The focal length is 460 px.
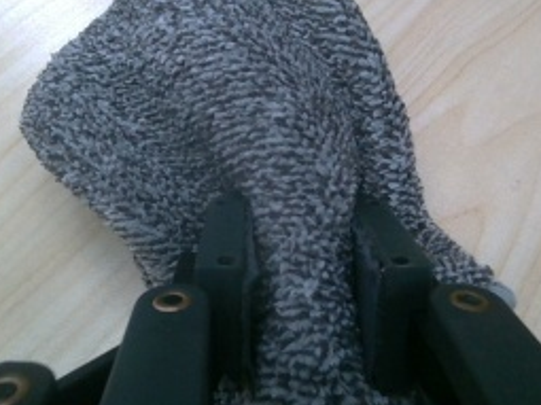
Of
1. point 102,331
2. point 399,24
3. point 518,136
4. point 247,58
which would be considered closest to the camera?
point 247,58

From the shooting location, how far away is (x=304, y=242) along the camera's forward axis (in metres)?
0.082

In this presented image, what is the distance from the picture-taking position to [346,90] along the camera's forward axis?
95mm

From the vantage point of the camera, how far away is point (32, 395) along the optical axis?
0.053m

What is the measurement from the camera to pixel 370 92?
3.71 inches

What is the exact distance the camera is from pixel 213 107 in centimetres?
9.0

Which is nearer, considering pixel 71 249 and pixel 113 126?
pixel 113 126

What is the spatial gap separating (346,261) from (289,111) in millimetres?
30

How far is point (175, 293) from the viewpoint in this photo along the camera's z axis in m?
0.072

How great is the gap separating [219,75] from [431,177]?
0.263ft

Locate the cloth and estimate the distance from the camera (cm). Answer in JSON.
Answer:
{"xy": [225, 83], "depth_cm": 8.9}

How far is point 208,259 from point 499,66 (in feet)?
0.440

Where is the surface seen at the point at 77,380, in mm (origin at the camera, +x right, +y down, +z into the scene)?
(-26, 24, 62)

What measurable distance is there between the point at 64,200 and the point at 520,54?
0.161m

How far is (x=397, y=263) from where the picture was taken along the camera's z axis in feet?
0.246

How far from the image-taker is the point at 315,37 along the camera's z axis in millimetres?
96

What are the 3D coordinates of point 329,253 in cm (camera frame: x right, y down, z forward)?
(1.0, 0.9, 8.2)

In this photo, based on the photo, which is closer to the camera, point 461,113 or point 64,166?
point 64,166
